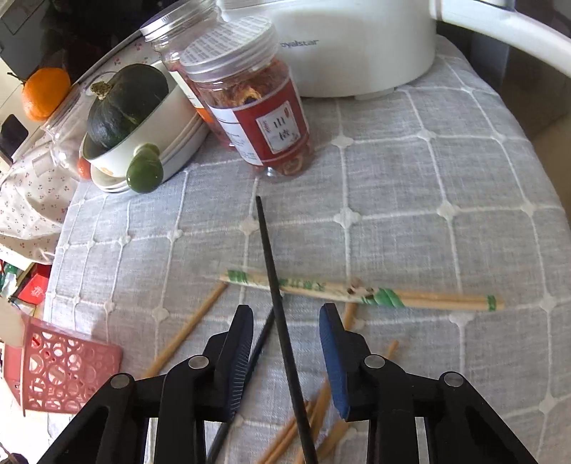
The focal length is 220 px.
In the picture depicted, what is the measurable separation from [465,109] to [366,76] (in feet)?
0.34

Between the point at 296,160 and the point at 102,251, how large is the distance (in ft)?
0.76

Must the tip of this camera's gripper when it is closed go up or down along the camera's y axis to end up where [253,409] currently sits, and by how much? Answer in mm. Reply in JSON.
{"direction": "down", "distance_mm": 73}

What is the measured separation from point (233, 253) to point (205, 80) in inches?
4.82

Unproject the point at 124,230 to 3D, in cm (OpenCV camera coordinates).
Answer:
(-17.3, -1.0, 24.1)

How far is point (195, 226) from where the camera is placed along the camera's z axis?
0.21m

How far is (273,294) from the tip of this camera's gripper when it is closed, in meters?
0.03

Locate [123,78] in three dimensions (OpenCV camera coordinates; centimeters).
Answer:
(-16.0, -15.8, 18.3)

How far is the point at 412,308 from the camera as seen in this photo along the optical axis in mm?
142

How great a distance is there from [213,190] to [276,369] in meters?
0.16

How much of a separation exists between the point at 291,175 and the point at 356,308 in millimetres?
114

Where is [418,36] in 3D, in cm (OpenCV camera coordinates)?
(11.6, -17.9, 15.6)

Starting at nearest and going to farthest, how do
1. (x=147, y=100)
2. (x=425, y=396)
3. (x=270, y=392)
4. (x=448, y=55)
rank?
(x=425, y=396) → (x=270, y=392) → (x=147, y=100) → (x=448, y=55)

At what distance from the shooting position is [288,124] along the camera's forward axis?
0.526ft

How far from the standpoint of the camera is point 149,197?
24.5cm

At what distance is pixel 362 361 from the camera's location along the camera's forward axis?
0.250ft

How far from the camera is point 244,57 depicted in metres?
0.11

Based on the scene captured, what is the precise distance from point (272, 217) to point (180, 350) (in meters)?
0.12

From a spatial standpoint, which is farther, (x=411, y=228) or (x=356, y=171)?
(x=356, y=171)

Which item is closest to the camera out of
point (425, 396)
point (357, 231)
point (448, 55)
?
point (425, 396)

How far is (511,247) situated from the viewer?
13.1 cm

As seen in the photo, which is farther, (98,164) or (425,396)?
(98,164)

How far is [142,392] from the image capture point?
0.06m

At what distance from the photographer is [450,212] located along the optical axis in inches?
6.13

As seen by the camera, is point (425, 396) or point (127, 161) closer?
point (425, 396)

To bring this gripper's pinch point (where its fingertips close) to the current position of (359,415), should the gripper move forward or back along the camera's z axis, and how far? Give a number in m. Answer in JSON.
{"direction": "back", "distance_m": 0.066}

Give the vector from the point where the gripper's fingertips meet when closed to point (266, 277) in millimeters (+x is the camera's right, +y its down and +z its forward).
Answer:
(-14, -12, 44)
